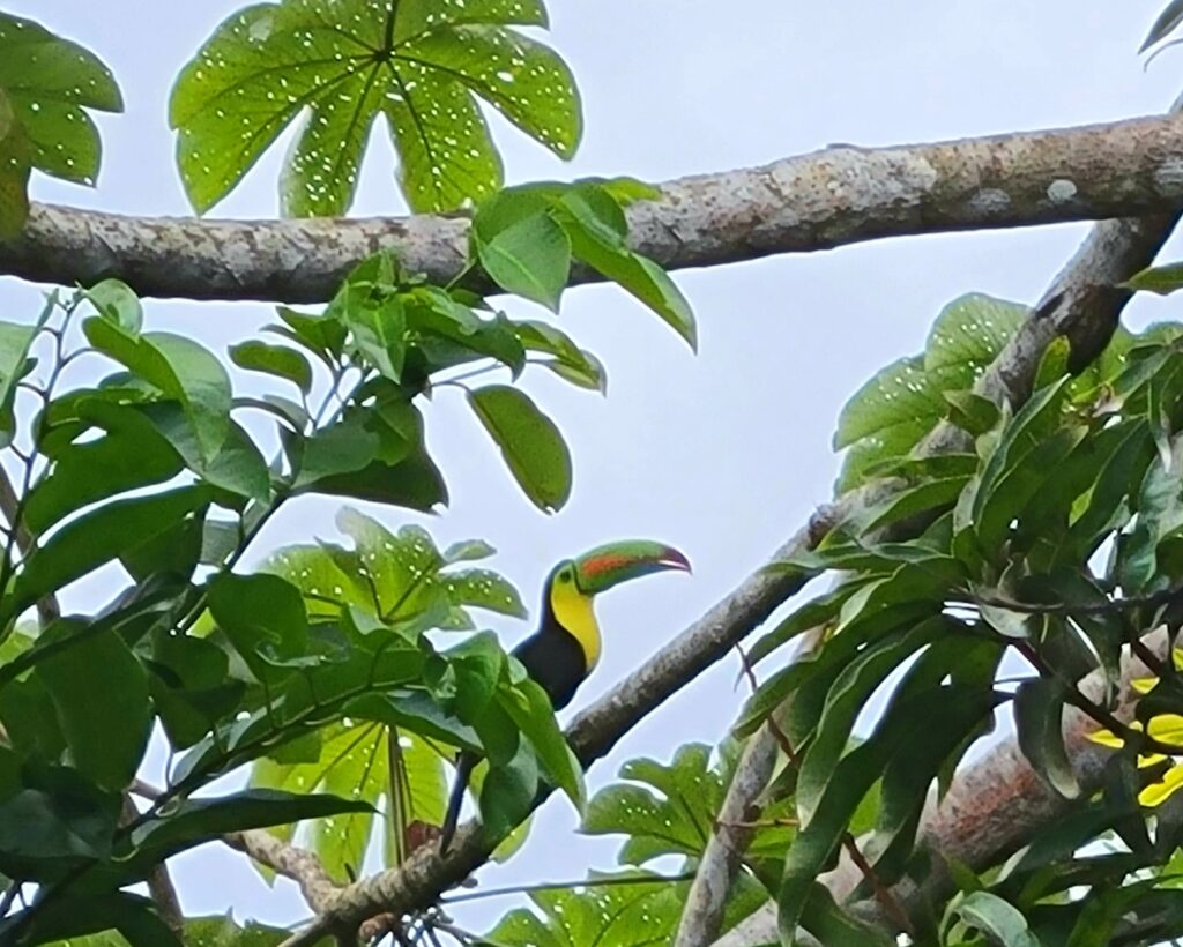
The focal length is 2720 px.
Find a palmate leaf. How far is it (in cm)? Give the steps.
Pixel: (392, 578)
Endpoints: (272, 558), (520, 598)
Apparent span = √((520 − 272)² + (598 − 558)²) = 251 px
Physical span ≈ 32.7 cm
Depth = focal length × physical span ÷ apparent span = 2720 × 32.7 ÷ 251 = 354.4 cm
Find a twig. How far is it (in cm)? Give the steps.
Pixel: (568, 884)
Endpoints: (440, 900), (693, 874)
Apparent span = √((693 − 440)² + (900 − 874)²) = 254 px
Physical span ≈ 27.8 cm
Depth = focal length × physical span ÷ apparent span = 2720 × 27.8 ÷ 254 = 297.7 cm
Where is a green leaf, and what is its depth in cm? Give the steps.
Pixel: (860, 781)
Endpoints: (778, 906), (952, 686)
Apparent span = √((952 − 778)² + (906 − 686)²) = 280 px
Physical span ≈ 25.7 cm
Depth = focal length × physical span ÷ apparent span = 2720 × 25.7 ÷ 280 = 249.7 cm
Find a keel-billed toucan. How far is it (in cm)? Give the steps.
Pixel: (571, 632)
Endpoints: (440, 847), (634, 539)
Apparent span = √((634 − 440)² + (847 − 539)²) = 364 px
Physical span ≈ 41.3 cm
Depth = focal length × physical span ÷ apparent span = 2720 × 41.3 ÷ 364 = 308.6 cm
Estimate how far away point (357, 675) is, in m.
2.189
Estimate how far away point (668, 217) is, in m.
2.852
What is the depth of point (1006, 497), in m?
2.430
